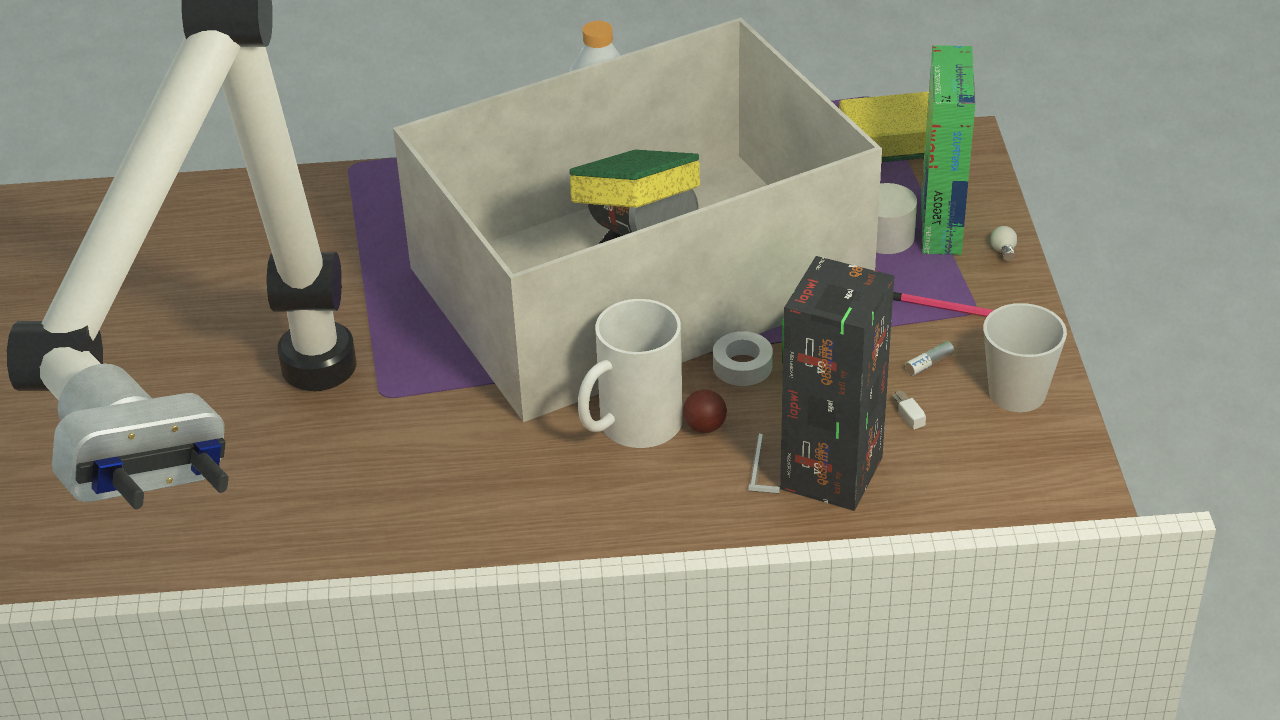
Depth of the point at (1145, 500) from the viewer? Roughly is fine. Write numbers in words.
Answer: Two hundred seventy-four centimetres
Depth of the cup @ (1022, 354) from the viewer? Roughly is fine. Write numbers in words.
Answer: One hundred eighty-nine centimetres
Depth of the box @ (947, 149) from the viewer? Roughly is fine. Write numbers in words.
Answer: Two hundred four centimetres
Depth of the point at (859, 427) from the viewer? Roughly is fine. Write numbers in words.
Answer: One hundred eighty centimetres
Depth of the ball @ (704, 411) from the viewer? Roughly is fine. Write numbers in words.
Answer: One hundred ninety-one centimetres
